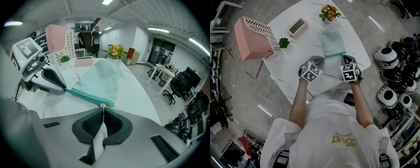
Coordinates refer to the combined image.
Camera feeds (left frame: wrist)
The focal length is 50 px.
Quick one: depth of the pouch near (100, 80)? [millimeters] 175 mm
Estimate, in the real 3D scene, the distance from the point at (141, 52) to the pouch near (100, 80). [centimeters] 417.2 cm
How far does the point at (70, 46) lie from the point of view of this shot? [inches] 13.6 in
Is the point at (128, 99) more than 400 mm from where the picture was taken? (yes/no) no
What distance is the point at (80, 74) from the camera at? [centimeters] 24.1 cm
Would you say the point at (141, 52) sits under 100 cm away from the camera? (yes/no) no
